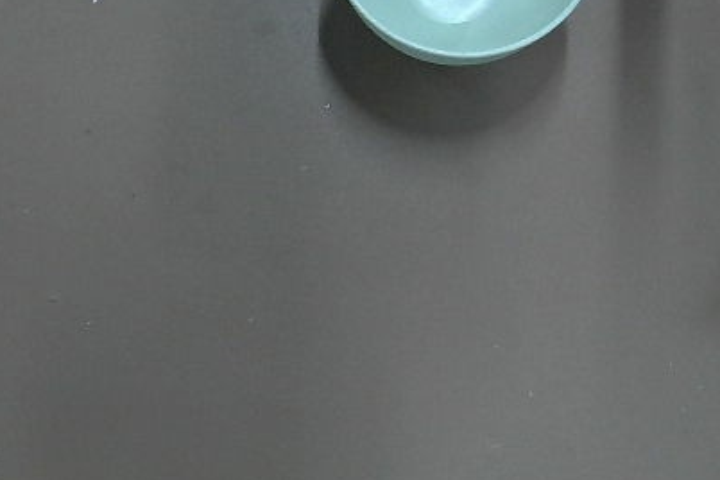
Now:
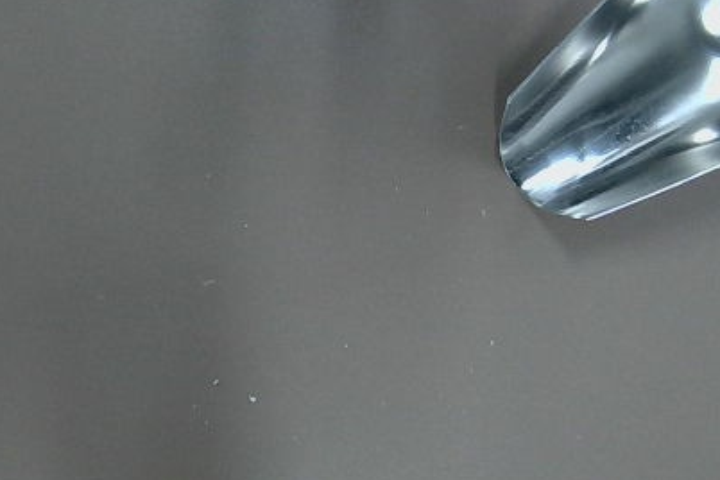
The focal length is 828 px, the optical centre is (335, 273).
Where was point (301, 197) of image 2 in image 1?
[583, 370]
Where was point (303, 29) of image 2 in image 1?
[584, 216]
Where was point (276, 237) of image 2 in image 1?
[559, 406]
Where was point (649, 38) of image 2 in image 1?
out of view
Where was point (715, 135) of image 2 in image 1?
out of view
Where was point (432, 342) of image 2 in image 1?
out of view
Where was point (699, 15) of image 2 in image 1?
out of view
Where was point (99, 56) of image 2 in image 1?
[399, 236]
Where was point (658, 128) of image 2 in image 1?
out of view
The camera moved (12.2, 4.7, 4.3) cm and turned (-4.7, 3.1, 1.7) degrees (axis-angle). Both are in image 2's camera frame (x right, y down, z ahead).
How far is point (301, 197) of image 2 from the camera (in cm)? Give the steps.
Same point in image 1: (583, 370)
Lens distortion: small
Corrected for the turn = (583, 370) rotated by (4.7, -3.1, -1.7) degrees = (535, 294)
Parallax in x = 535 - 301 = 234 px
Pixels from centre = 535 - 335 = 200 px
Depth = (focal length * move right - pixels from centre * move ahead) / parallax = (828 * 12.2 - 200 * 4.3) / 234 = (10101.6 - 860) / 234 = 9241.6 / 234 = 39.5 cm
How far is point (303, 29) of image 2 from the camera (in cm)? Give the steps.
Same point in image 1: (584, 216)
Lens distortion: small
Corrected for the turn = (584, 216) rotated by (4.7, -3.1, -1.7) degrees = (535, 142)
Parallax in x = 535 - 303 = 232 px
Pixels from centre = 535 - 335 = 200 px
Depth = (focal length * move right - pixels from centre * move ahead) / parallax = (828 * 12.2 - 200 * 4.3) / 232 = (10101.6 - 860) / 232 = 9241.6 / 232 = 39.8 cm
